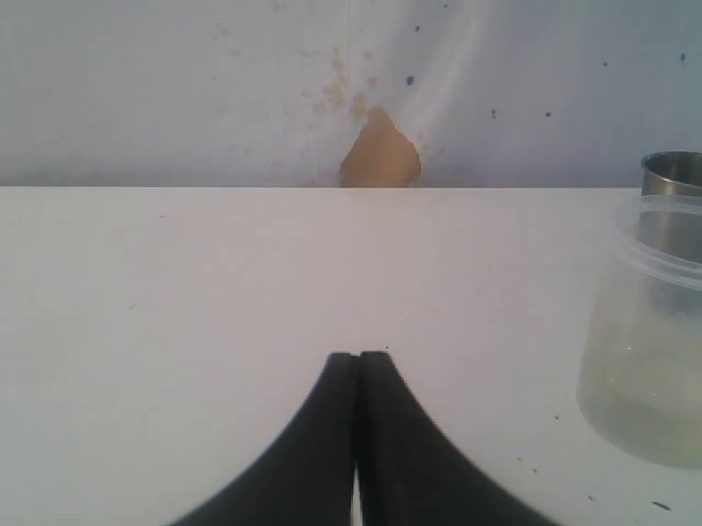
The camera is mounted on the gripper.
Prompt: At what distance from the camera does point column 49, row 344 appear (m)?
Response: 0.428 m

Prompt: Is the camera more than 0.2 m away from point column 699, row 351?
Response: yes

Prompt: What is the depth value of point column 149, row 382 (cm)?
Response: 39.1 cm

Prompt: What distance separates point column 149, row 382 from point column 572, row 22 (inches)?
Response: 21.9 in

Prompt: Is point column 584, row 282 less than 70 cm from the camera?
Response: yes

